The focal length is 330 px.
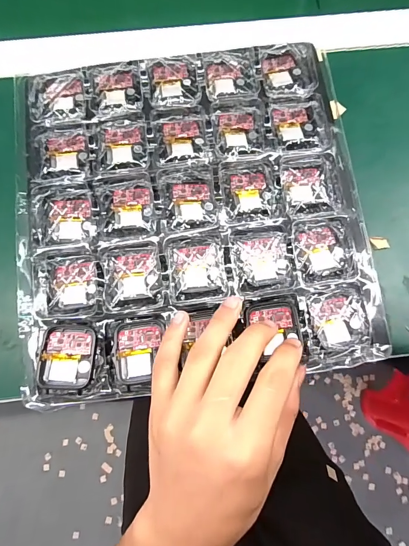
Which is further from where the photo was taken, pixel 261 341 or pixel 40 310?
pixel 40 310

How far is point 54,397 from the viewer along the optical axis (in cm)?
23.4

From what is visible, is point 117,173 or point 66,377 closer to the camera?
point 66,377

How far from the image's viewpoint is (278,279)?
0.842 ft

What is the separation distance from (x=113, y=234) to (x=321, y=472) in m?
0.38

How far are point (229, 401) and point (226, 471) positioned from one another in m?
0.03

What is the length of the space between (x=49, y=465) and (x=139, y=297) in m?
0.89

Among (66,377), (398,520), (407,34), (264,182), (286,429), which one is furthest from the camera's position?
(398,520)

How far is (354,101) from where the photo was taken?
329 millimetres

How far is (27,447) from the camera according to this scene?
91.1 centimetres

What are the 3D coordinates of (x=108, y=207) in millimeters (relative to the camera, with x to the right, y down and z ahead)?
(-78, -54, 271)

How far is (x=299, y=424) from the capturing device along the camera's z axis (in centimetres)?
42.5

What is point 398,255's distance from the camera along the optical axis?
29.0 centimetres

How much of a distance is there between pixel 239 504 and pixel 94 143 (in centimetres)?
28.1

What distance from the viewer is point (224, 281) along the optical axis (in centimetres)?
25.6

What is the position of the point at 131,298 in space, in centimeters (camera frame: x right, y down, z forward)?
(-5.5, 1.9, 25.3)

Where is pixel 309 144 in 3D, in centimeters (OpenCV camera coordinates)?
(8.7, -10.6, 27.2)

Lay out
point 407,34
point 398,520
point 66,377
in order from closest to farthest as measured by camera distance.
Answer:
point 66,377
point 407,34
point 398,520

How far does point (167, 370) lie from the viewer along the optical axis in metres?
0.22

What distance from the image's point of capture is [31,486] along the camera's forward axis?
0.89 metres

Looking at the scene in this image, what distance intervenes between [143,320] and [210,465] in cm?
11.0

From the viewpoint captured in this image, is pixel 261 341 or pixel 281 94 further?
pixel 281 94

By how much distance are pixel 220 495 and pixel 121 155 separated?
258mm
